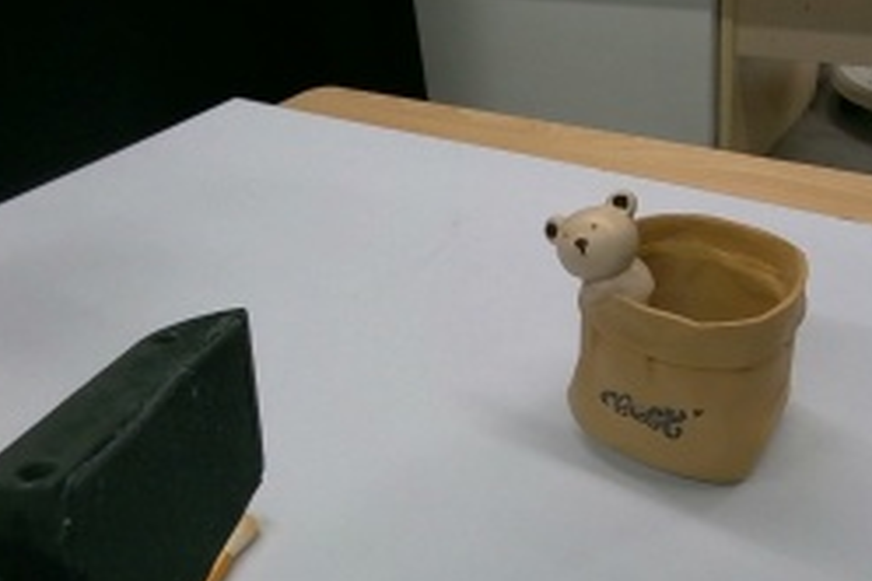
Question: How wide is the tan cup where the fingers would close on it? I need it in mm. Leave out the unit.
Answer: 71

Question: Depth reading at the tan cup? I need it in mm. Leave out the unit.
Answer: 257

